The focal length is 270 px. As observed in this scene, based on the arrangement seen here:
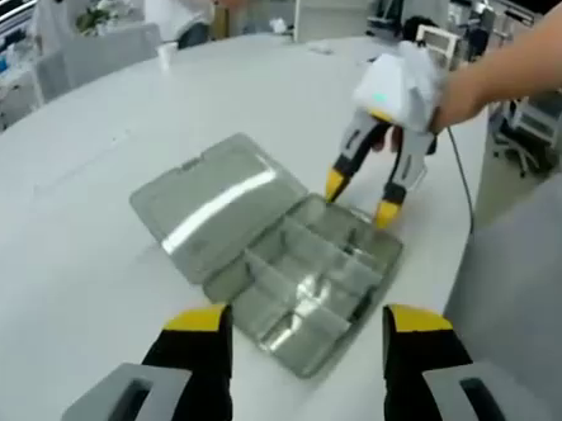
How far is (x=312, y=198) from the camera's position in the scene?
294mm

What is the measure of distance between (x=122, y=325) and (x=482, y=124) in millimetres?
903

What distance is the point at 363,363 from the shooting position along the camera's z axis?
0.21 m

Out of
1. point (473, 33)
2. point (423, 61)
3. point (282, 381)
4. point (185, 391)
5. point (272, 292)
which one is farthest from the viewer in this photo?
point (473, 33)

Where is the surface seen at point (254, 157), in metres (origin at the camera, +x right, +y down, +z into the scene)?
(-0.033, -0.064, 0.322)

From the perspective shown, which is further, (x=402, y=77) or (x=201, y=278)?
(x=201, y=278)

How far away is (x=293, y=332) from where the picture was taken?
23.5 centimetres

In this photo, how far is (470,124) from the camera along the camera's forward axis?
1.885ft

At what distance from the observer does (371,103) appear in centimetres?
20.9

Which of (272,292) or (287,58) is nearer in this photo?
(272,292)

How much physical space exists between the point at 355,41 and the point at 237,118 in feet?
3.74

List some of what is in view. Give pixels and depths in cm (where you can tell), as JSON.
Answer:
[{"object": "chair", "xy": [544, 317]}, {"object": "paper cup", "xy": [166, 53], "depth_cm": 72.9}]

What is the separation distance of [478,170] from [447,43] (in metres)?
0.88

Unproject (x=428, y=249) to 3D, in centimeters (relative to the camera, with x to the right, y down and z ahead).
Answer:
(18.5, 5.2, 30.3)

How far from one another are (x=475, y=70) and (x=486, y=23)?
5712mm

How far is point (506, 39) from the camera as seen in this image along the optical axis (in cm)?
294.1

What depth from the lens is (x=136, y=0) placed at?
223.7 cm

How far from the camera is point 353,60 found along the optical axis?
0.89 m
